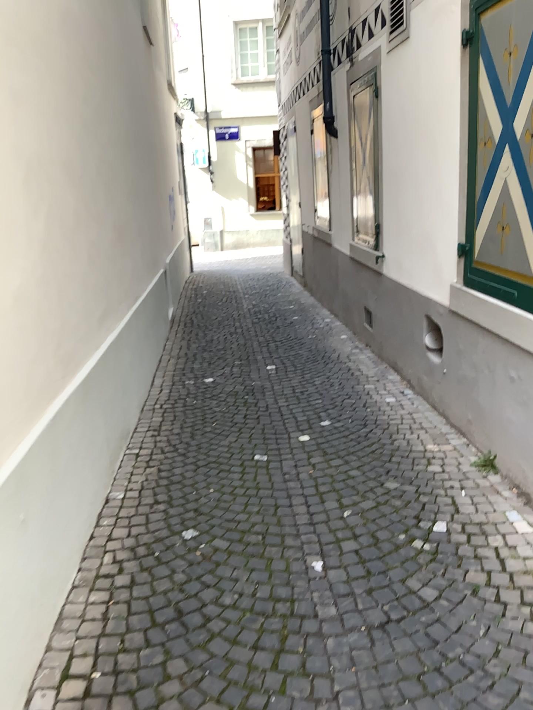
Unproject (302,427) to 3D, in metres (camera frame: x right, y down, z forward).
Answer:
(0.25, 0.54, 4.02)

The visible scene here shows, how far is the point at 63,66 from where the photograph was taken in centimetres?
279

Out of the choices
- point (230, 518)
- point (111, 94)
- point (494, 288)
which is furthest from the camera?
point (111, 94)

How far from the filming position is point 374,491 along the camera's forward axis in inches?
121

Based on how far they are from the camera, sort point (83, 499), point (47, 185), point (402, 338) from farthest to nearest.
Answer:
point (402, 338) → point (83, 499) → point (47, 185)

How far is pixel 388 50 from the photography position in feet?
14.7

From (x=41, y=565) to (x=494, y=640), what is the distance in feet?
5.18

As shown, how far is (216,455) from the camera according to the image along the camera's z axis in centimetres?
363

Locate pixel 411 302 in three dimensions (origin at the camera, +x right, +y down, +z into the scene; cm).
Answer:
(111, -34, 453)

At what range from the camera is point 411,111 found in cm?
411

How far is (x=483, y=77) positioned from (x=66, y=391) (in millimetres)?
2463

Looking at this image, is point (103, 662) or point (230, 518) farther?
point (230, 518)

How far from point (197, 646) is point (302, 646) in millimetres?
368

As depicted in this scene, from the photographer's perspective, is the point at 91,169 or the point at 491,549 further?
the point at 91,169

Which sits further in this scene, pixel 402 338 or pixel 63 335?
pixel 402 338

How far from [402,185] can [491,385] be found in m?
1.91

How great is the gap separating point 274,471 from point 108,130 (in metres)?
2.45

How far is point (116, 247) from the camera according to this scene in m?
3.89

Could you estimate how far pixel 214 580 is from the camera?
242 cm

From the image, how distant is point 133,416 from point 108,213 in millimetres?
1366

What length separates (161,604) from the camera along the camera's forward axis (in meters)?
2.27

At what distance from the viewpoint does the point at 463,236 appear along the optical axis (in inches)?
128

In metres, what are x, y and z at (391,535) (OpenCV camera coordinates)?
(0.57, 0.85, 2.69)
